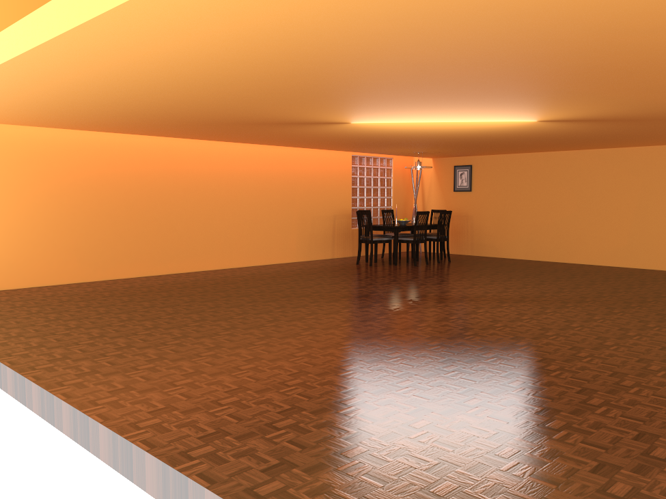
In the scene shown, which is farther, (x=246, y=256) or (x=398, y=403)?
(x=246, y=256)

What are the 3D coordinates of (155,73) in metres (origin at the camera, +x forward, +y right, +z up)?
(3.56, -1.04, 1.04)

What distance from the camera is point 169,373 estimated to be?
340cm

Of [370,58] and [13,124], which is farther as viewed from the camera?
[13,124]

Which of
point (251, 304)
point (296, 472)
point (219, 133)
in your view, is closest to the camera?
point (296, 472)

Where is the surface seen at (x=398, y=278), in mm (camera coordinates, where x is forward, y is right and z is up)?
(7507, 813, -355)

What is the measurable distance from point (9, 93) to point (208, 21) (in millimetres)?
2489

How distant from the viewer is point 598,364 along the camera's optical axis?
3607 millimetres

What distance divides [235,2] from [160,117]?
342 cm

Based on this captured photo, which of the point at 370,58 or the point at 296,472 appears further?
the point at 370,58

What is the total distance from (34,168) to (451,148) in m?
5.49

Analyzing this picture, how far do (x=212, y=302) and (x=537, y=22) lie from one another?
4076 mm

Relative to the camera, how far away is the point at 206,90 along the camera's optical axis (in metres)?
4.12

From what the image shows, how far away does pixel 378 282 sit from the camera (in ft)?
23.4

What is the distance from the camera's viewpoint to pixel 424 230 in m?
9.03

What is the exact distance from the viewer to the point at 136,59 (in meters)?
3.21

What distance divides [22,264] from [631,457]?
628 centimetres

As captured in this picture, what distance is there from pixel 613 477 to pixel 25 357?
331cm

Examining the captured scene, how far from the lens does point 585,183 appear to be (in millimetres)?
9056

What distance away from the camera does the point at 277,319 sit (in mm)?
4920

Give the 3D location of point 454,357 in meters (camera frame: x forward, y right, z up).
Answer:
(3.76, 0.75, -0.67)

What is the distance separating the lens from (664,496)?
6.57ft

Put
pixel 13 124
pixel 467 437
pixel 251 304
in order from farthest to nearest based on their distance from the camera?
1. pixel 13 124
2. pixel 251 304
3. pixel 467 437
